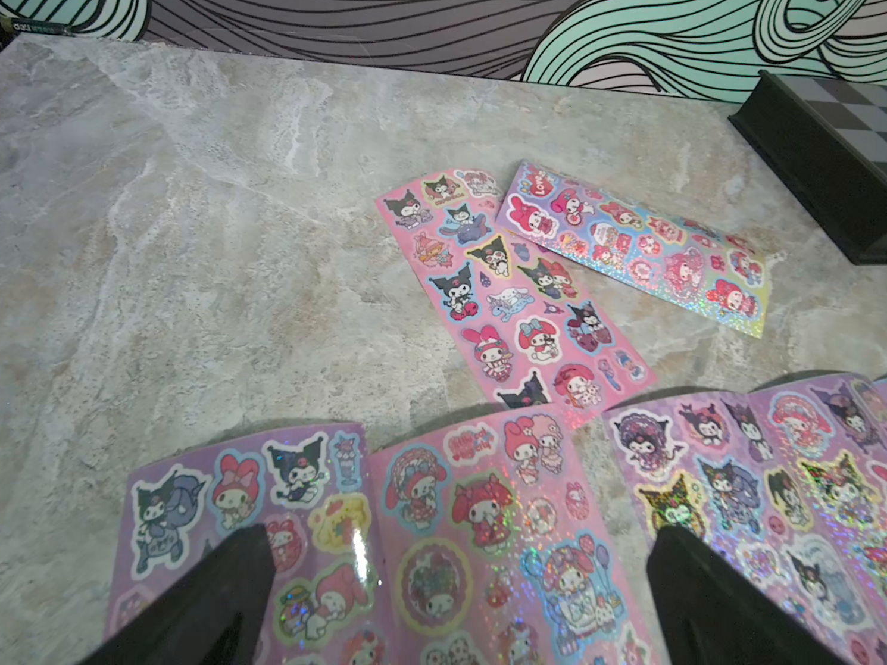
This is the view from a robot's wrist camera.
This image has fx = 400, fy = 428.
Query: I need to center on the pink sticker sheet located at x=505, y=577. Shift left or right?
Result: Right for the pink sticker sheet located at x=505, y=577.
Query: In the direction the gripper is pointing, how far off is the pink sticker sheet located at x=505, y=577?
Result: Roughly 2.9 centimeters ahead of the tips.
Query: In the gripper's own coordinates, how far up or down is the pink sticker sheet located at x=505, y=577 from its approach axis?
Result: Move 6.0 centimeters down.
